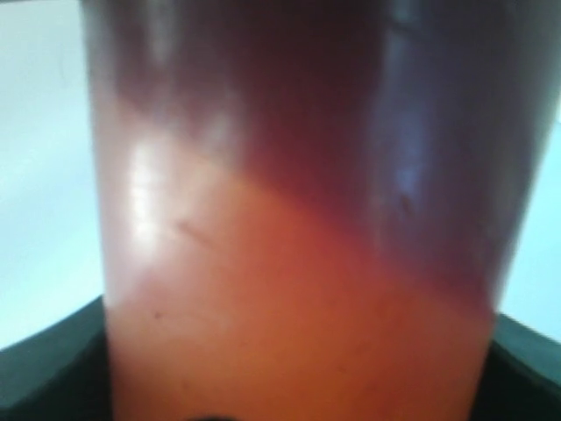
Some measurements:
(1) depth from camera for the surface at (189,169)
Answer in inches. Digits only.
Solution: 2.5
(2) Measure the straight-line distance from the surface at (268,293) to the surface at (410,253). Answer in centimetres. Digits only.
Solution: 2.3
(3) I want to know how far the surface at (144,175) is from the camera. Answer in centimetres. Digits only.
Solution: 6.7
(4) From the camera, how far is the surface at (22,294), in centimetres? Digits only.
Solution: 35.6
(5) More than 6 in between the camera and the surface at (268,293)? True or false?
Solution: False
